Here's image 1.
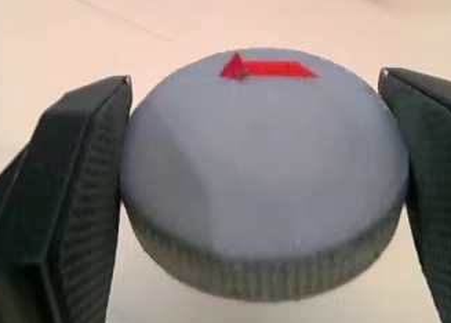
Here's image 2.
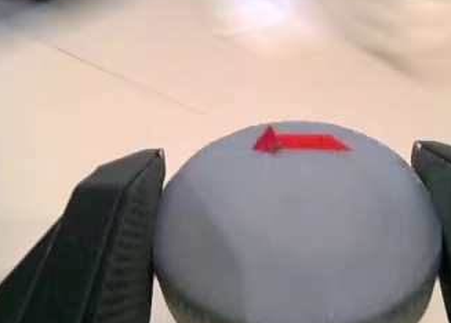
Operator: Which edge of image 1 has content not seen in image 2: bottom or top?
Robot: Bottom.
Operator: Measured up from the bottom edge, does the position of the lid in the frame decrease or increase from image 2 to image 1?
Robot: Increase.
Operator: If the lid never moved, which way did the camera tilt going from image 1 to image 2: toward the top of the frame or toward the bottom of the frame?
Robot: Toward the top of the frame.
